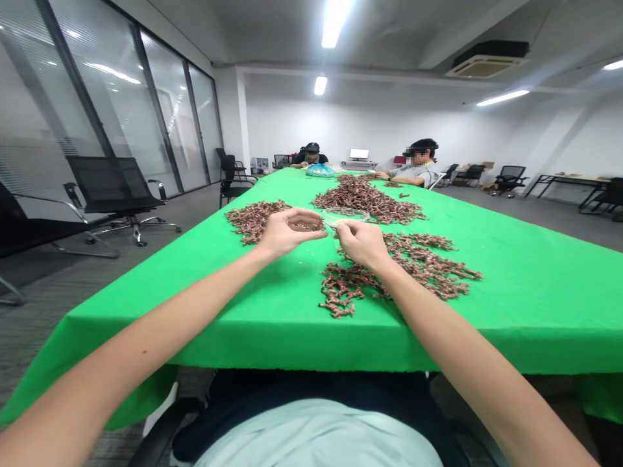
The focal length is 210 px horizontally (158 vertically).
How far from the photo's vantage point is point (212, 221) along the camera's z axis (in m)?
0.616

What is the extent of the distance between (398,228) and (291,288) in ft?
1.581

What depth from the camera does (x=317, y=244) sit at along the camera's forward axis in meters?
0.526

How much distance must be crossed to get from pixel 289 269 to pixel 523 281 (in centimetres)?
45.1

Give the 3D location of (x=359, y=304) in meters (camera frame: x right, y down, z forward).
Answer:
(0.075, 0.149, 0.325)

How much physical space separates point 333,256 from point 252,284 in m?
0.199

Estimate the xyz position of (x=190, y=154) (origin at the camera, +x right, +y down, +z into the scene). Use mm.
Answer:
(-3378, -2951, 5639)

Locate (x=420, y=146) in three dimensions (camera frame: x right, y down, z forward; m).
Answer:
(0.977, -1.039, 1.861)

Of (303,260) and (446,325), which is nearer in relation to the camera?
(446,325)

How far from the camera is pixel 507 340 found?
0.309 m

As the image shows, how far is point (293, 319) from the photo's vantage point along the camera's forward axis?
0.966 ft

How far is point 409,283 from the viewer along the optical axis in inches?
11.61

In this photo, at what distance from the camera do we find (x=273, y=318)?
29.3cm

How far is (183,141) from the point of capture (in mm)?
5645

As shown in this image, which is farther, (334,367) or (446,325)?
(334,367)

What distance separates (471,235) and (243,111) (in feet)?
17.364

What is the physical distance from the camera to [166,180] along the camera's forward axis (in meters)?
3.615

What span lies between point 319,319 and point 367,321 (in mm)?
69

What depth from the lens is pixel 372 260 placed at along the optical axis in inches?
12.78

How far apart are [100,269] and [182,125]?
20.149ft
